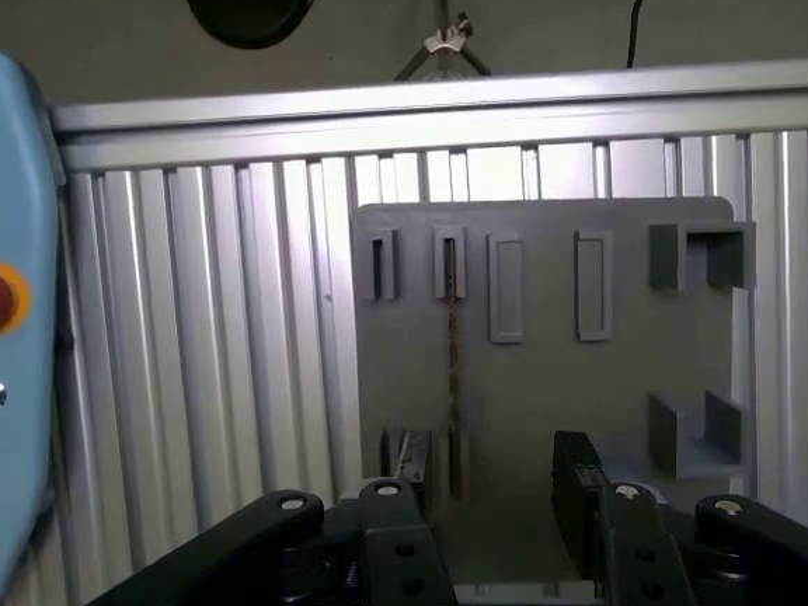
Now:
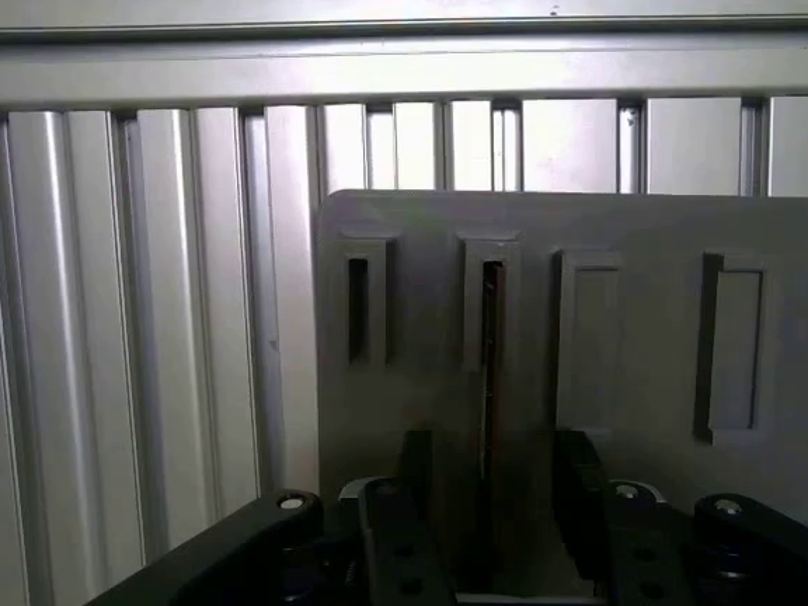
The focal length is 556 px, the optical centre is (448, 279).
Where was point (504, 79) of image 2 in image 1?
[454, 138]
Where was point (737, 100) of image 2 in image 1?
[589, 143]
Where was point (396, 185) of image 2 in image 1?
[397, 200]
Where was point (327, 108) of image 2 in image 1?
[356, 158]
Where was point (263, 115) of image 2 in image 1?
[320, 163]
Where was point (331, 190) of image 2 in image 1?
[360, 204]
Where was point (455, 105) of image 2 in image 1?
[428, 153]
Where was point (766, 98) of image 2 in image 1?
[607, 142]
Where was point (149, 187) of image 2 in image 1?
[255, 207]
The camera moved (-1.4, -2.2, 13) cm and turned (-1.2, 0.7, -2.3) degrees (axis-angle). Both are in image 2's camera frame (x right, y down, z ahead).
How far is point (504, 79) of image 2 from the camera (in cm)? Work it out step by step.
Same point in image 1: (454, 138)
Lens distortion: small
With the camera's turn undone = (454, 138) rotated by (1.2, -0.7, 2.3) degrees = (453, 126)
Disparity in x = 453 - 504 = -51 px
Pixels from centre = 453 - 448 = 5 px
Depth = (focal length * move right - pixels from centre * move ahead) / disparity = (556 * (-1.4) - 5 * 13) / (-51) = (-778.4 - 65) / (-51) = -843.4 / (-51) = 16.5 cm
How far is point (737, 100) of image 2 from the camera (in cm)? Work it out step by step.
Same point in image 1: (589, 143)
Lens distortion: small
With the camera's turn undone = (589, 143) rotated by (1.2, -0.7, 2.3) degrees = (588, 137)
Disparity in x = 588 - 737 = -149 px
Pixels from centre = 588 - 448 = 140 px
Depth = (focal length * move right - pixels from centre * move ahead) / disparity = (556 * (-1.4) - 140 * 13) / (-149) = (-778.4 - 1820) / (-149) = -2598.4 / (-149) = 17.4 cm
